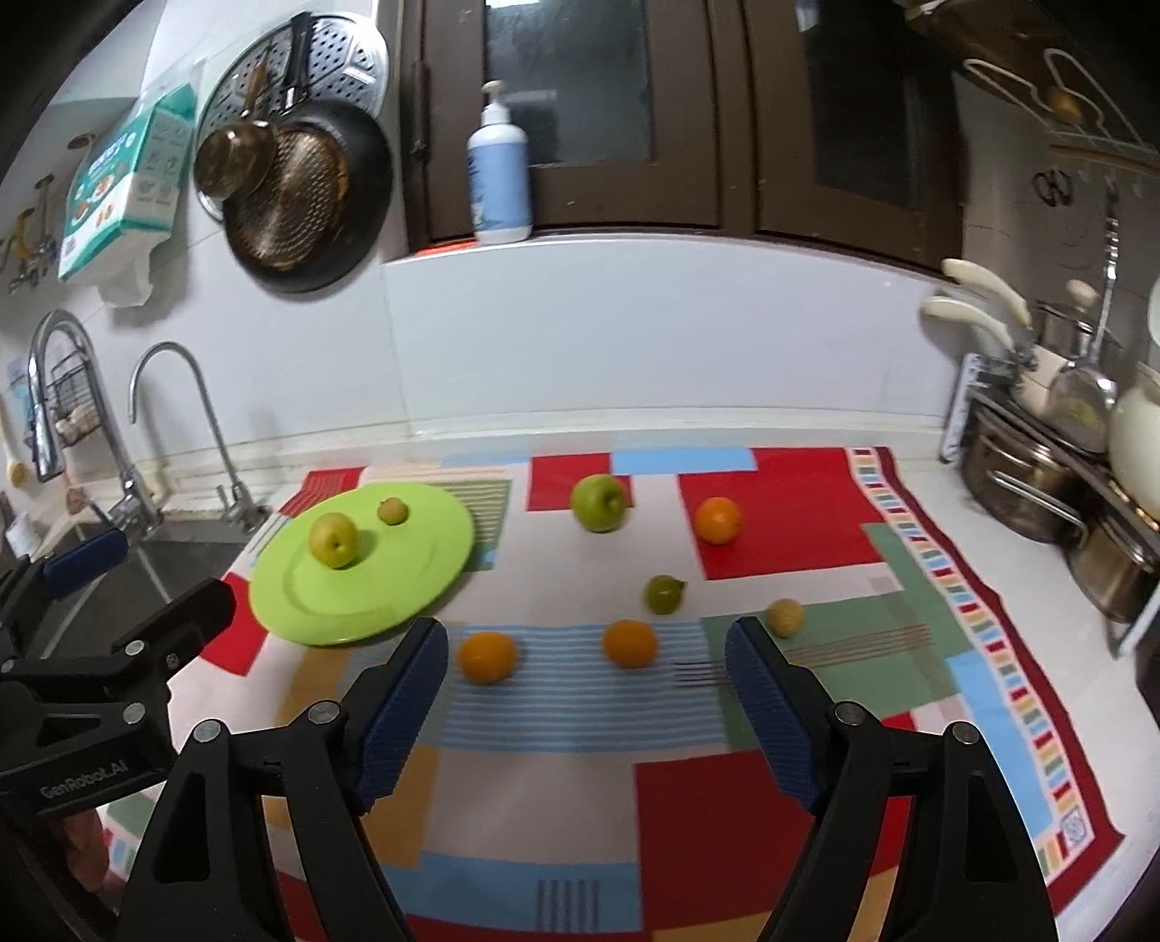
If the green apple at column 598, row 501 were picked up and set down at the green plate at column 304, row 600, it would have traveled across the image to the left.
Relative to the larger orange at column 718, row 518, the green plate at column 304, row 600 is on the left in the image.
